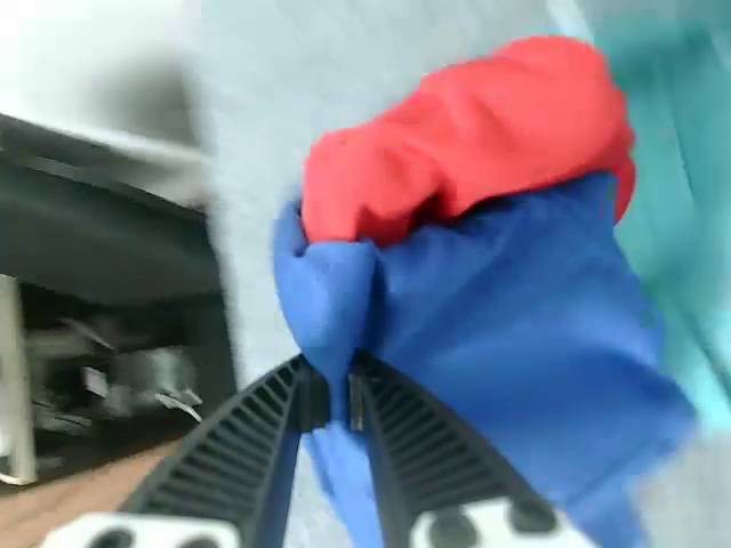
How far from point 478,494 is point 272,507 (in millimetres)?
34

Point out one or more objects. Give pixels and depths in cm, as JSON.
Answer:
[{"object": "bunched blue shirt", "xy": [514, 331], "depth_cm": 14.4}]

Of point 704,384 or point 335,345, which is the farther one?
point 704,384

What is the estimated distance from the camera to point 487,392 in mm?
141

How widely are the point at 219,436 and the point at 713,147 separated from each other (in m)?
0.24

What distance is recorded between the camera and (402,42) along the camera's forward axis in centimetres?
32.1

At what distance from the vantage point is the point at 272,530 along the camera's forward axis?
0.288 feet

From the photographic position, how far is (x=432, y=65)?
311mm

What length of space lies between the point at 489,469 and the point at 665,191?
0.20 m

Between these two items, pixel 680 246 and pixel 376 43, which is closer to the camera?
pixel 680 246

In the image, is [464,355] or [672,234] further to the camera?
[672,234]

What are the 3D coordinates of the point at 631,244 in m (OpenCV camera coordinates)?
(0.129, -0.011, 0.245)

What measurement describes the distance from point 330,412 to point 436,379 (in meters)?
0.03

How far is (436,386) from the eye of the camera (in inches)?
5.45

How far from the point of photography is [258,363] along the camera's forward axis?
0.37 m

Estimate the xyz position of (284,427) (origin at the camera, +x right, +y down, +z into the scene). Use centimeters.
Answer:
(-1.4, 3.1, 10.3)

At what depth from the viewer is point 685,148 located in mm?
234

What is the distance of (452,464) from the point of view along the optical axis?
0.09 m
